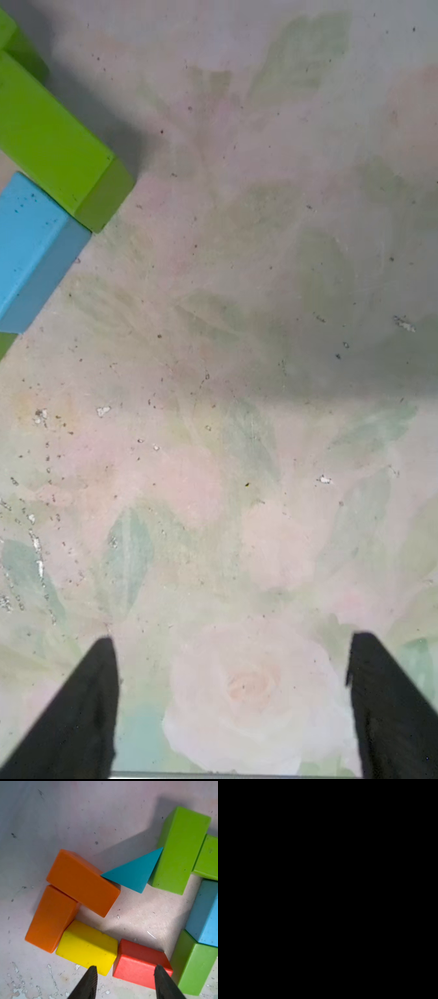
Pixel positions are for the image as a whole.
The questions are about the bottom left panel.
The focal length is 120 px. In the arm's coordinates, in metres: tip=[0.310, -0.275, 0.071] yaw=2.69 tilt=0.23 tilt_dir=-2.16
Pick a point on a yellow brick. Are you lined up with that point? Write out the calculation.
Yellow brick: pixel (86, 946)
Spot straight below the gripper: (124, 928)
Offset right in the image ≈ -0.039 m
Offset up in the image ≈ -0.003 m
Image right, in the arm's axes = (cos(yaw), sin(yaw)) = (cos(2.69), sin(2.69)) = (-0.900, 0.436)
Image up, in the arm's axes = (-sin(yaw), cos(yaw)) = (-0.436, -0.900)
Move = offset right · image right + offset up · image up = -0.039 · (-0.900, 0.436) + (-0.003) · (-0.436, -0.900) = (0.036, -0.014) m
Target = tip + move = (0.310, -0.275) + (0.036, -0.014) = (0.346, -0.289) m
Distance to move = √(0.036² + (-0.014)²) = 0.039 m
Lined up (within 0.02 m)? 0.039 ≥ 0.02, so no
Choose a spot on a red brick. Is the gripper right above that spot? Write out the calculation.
Red brick: pixel (139, 962)
Spot straight below the gripper: (124, 928)
Offset right in the image ≈ 0.014 m
Offset up in the image ≈ -0.023 m
Image right, in the arm's axes = (cos(yaw), sin(yaw)) = (cos(2.69), sin(2.69)) = (-0.900, 0.436)
Image up, in the arm's axes = (-sin(yaw), cos(yaw)) = (-0.436, -0.900)
Move = offset right · image right + offset up · image up = 0.014 · (-0.900, 0.436) + (-0.023) · (-0.436, -0.900) = (-0.003, 0.027) m
Target = tip + move = (0.310, -0.275) + (-0.003, 0.027) = (0.307, -0.248) m
Distance to move = √((-0.003)² + 0.027²) = 0.027 m
Lined up (within 0.02 m)? 0.027 ≥ 0.02, so no
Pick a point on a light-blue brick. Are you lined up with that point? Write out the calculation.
Light-blue brick: pixel (216, 913)
Spot straight below the gripper: (124, 928)
Offset right in the image ≈ 0.086 m
Offset up in the image ≈ 0.029 m
Image right, in the arm's axes = (cos(yaw), sin(yaw)) = (cos(2.69), sin(2.69)) = (-0.900, 0.436)
Image up, in the arm's axes = (-sin(yaw), cos(yaw)) = (-0.436, -0.900)
Move = offset right · image right + offset up · image up = 0.086 · (-0.900, 0.436) + 0.029 · (-0.436, -0.900) = (-0.090, 0.011) m
Target = tip + move = (0.310, -0.275) + (-0.090, 0.011) = (0.220, -0.264) m
Distance to move = √((-0.090)² + 0.011²) = 0.091 m
Lined up (within 0.02 m)? 0.091 ≥ 0.02, so no
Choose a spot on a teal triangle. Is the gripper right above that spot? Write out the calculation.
Teal triangle: pixel (134, 873)
Spot straight below the gripper: (124, 928)
Offset right in the image ≈ 0.007 m
Offset up in the image ≈ 0.065 m
Image right, in the arm's axes = (cos(yaw), sin(yaw)) = (cos(2.69), sin(2.69)) = (-0.900, 0.436)
Image up, in the arm's axes = (-sin(yaw), cos(yaw)) = (-0.436, -0.900)
Move = offset right · image right + offset up · image up = 0.007 · (-0.900, 0.436) + 0.065 · (-0.436, -0.900) = (-0.035, -0.055) m
Target = tip + move = (0.310, -0.275) + (-0.035, -0.055) = (0.275, -0.330) m
Distance to move = √((-0.035)² + (-0.055)²) = 0.065 m
Lined up (within 0.02 m)? 0.065 ≥ 0.02, so no
